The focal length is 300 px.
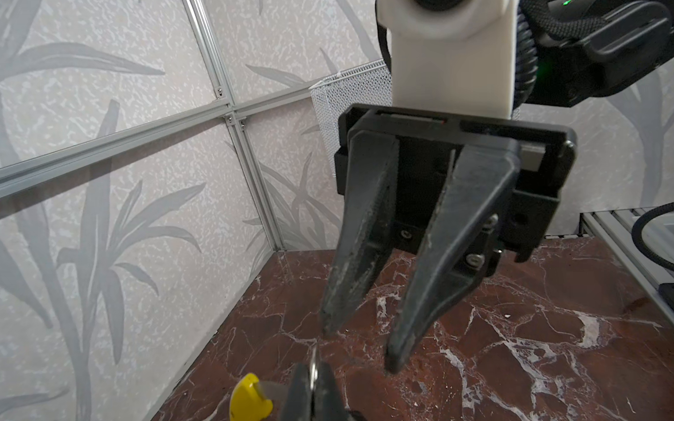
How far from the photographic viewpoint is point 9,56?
14.33 inches

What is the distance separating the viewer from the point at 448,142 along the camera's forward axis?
0.128 m

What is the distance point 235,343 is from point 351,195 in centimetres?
54.1

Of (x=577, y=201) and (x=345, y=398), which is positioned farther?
(x=577, y=201)

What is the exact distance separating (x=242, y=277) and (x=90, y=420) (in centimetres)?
37.7

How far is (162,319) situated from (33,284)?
0.690 ft

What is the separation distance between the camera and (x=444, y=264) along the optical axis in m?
0.104

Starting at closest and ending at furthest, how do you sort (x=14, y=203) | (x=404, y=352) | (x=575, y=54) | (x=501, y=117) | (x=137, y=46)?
(x=404, y=352)
(x=501, y=117)
(x=575, y=54)
(x=14, y=203)
(x=137, y=46)

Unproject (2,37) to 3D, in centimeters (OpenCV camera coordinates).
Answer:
(-43.8, -21.1, 35.8)

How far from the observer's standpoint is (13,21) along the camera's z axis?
0.370 metres

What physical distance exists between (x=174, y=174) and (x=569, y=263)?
75.2 centimetres

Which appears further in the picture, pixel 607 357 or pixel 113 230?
pixel 113 230

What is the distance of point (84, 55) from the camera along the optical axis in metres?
0.451

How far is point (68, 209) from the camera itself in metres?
0.413

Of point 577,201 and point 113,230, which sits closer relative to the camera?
point 113,230

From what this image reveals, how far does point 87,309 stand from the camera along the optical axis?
1.395ft

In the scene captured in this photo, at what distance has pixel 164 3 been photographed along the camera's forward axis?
0.599 metres

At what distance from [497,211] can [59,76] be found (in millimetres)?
591

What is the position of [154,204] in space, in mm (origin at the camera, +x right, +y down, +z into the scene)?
(-349, -11, 547)

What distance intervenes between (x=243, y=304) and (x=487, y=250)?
620 millimetres

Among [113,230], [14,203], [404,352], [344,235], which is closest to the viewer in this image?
[404,352]

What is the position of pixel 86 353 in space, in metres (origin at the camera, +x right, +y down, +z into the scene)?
(-0.373, 0.198, 0.418)

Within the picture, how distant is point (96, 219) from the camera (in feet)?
1.470
